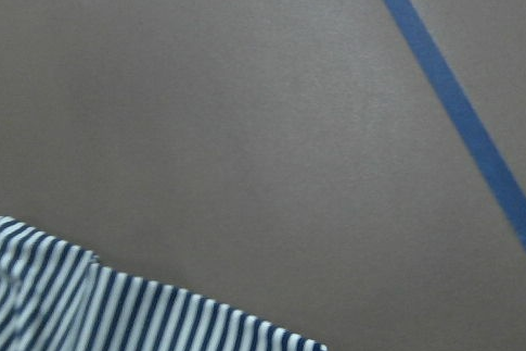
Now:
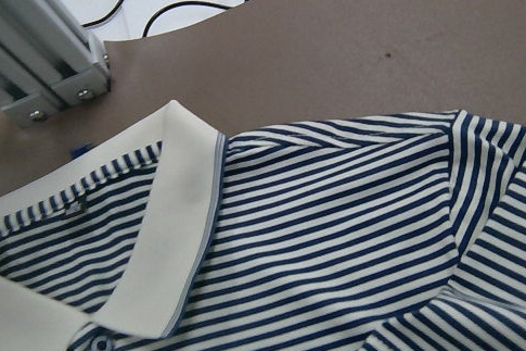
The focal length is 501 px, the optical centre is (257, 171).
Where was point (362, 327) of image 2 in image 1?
out of view
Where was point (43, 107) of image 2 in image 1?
out of view
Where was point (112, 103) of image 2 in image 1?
out of view
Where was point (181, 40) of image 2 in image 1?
out of view
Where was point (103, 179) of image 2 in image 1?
out of view
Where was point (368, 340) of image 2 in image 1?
out of view
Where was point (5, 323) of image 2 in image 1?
out of view
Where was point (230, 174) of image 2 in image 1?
out of view
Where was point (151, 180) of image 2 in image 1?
out of view
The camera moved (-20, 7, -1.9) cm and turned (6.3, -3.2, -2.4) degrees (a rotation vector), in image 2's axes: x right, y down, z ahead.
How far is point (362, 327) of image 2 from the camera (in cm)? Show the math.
In image 1: out of view, so can't triangulate
Depth by eye ~ 21.8 cm
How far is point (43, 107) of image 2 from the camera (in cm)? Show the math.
In image 1: out of view, so can't triangulate
Depth by eye ~ 30.0 cm
